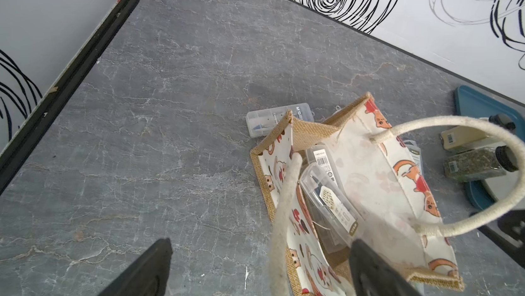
- The canvas bag at pixel x=387, y=190: nearer than 5.4 in to the end effector's fingertips?
- No.
